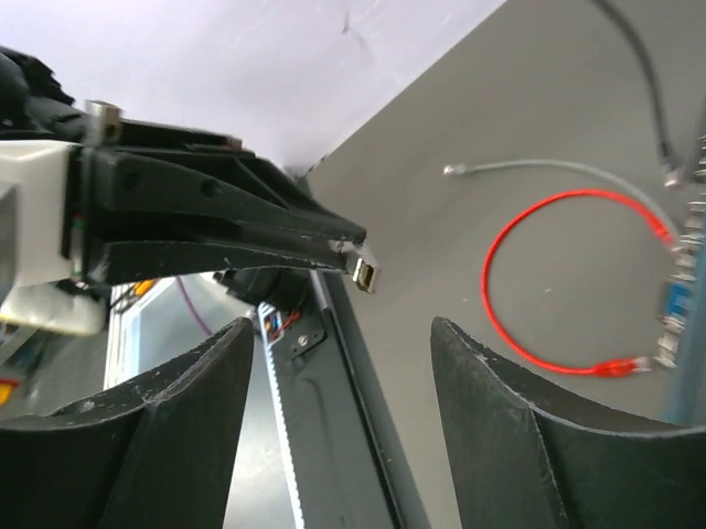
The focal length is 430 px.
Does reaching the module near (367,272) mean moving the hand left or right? right
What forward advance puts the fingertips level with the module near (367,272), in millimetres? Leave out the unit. 52
